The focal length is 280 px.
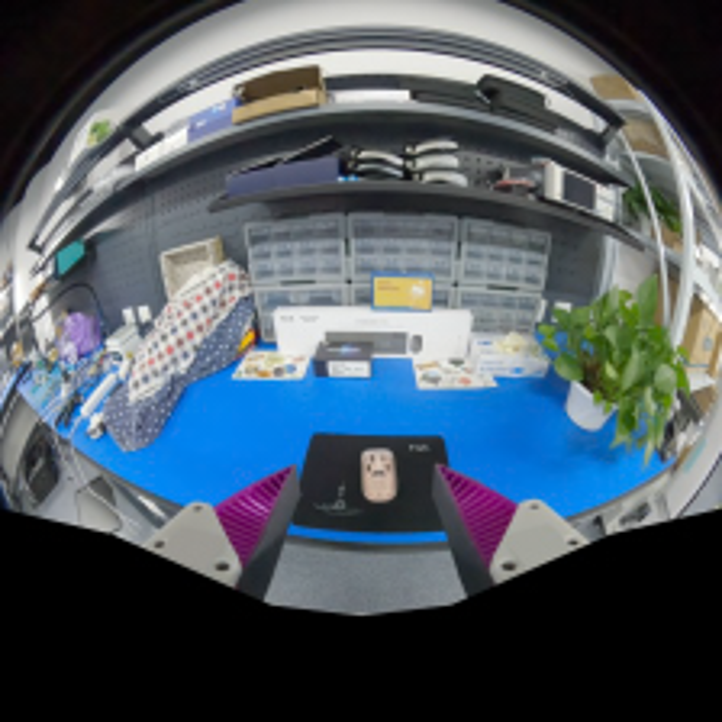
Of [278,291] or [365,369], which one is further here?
[278,291]

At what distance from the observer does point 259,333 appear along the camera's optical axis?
0.903 m

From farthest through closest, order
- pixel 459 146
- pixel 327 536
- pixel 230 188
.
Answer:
pixel 459 146 → pixel 230 188 → pixel 327 536

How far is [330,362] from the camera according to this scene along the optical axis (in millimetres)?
697

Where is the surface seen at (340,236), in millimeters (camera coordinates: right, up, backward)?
(-56, 319, -683)

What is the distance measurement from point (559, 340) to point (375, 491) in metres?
0.917

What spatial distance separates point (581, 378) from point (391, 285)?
0.498m

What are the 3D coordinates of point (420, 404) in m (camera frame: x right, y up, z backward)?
(0.132, -0.100, -0.620)

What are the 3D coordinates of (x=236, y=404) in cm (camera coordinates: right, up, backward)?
(-30.3, -10.8, -63.3)

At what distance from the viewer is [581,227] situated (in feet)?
2.284

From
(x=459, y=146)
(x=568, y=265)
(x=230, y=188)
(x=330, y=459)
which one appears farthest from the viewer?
(x=568, y=265)

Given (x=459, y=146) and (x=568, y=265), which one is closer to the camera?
(x=459, y=146)

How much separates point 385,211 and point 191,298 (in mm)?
633

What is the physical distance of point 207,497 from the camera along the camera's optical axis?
40.4cm

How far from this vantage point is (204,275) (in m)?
0.752

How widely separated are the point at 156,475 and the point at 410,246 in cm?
81.0

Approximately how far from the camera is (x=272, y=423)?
0.580 metres

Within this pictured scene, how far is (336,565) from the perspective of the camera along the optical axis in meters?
0.969

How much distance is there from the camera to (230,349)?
29.81 inches

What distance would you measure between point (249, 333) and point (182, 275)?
0.449 m

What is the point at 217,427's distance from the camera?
0.567 meters

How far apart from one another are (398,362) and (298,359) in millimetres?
282

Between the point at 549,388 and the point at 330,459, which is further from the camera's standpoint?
the point at 549,388
